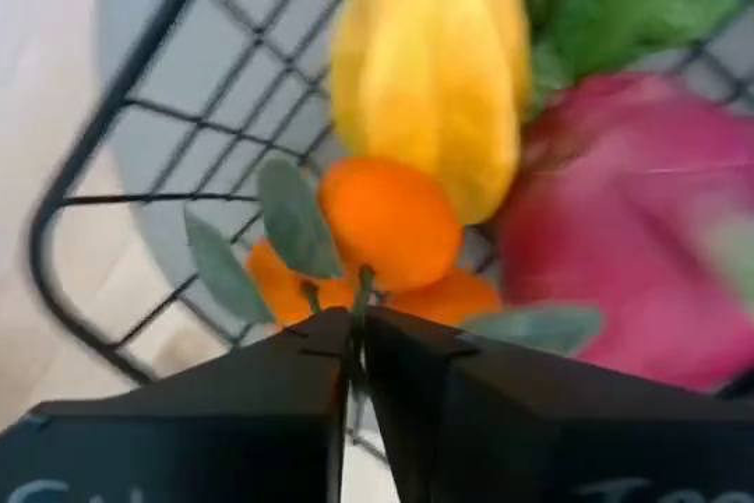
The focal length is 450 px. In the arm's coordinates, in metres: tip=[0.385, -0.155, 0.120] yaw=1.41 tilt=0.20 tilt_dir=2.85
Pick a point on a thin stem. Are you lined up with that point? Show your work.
Thin stem: at (310, 288)
Going straight down, the gripper lands at: (340, 296)
Gap right in the image: about -0.010 m
Gap up in the image: about 0.003 m
Image right, in the arm's axes = (cos(yaw), sin(yaw)) = (cos(1.41), sin(1.41)) = (0.160, 0.987)
Image up, in the arm's axes = (-sin(yaw), cos(yaw)) = (-0.987, 0.160)
Move = gap right * image right + gap up * image up = -0.010 * (0.160, 0.987) + 0.003 * (-0.987, 0.160) = (-0.005, -0.009) m
Target = tip + move = (0.385, -0.155) + (-0.005, -0.009) = (0.380, -0.164) m
Distance to move = sqrt((-0.005)^2 + (-0.009)^2) = 0.010 m
Lined up (within 0.02 m)? 0.010 < 0.02, so yes
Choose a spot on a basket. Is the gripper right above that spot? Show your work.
Basket: at (245, 113)
Going straight down, the gripper lands at: (340, 296)
Gap right in the image: about -0.040 m
Gap up in the image: about 0.072 m
Image right, in the arm's axes = (cos(yaw), sin(yaw)) = (cos(1.41), sin(1.41)) = (0.160, 0.987)
Image up, in the arm's axes = (-sin(yaw), cos(yaw)) = (-0.987, 0.160)
Move = gap right * image right + gap up * image up = -0.040 * (0.160, 0.987) + 0.072 * (-0.987, 0.160) = (-0.077, -0.028) m
Target = tip + move = (0.385, -0.155) + (-0.077, -0.028) = (0.308, -0.183) m
Distance to move = sqrt((-0.077)^2 + (-0.028)^2) = 0.082 m
Lined up (within 0.02 m)? 0.082 >= 0.02, so no
